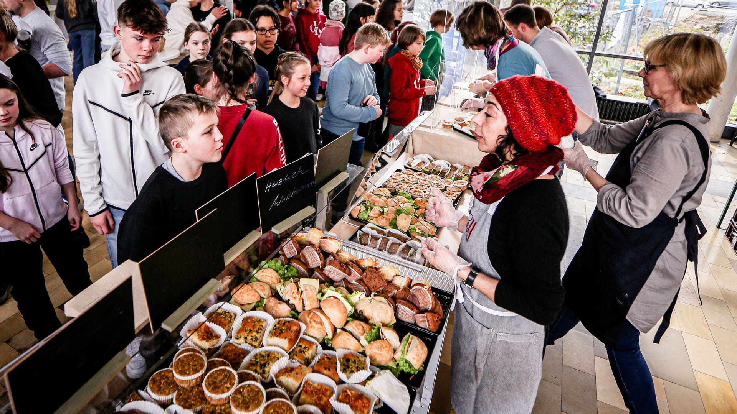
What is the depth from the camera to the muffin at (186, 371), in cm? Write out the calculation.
Opposite edges: (171, 367), (206, 367)
True size parallel to the image plane ~ 11.1 cm
Size in the image = 206 - 171 = 35 px
Focal length ~ 410 px
Depth = focal length * true size / size in the image = 410 * 11.1 / 35 = 130.0 cm
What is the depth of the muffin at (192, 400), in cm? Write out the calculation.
Opposite edges: (173, 399), (206, 399)
True size parallel to the image plane ~ 10.2 cm
Size in the image = 206 - 173 = 33 px
Depth = focal length * true size / size in the image = 410 * 10.2 / 33 = 126.7 cm
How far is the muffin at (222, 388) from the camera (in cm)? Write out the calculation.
Opposite edges: (220, 366), (220, 404)
True size parallel to the image plane ~ 12.0 cm
Size in the image = 404 - 366 = 38 px
Depth = focal length * true size / size in the image = 410 * 12.0 / 38 = 129.5 cm
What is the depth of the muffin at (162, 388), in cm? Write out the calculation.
Opposite edges: (162, 368), (162, 404)
True size parallel to the image plane ~ 11.2 cm
Size in the image = 404 - 368 = 36 px
Depth = focal length * true size / size in the image = 410 * 11.2 / 36 = 127.6 cm
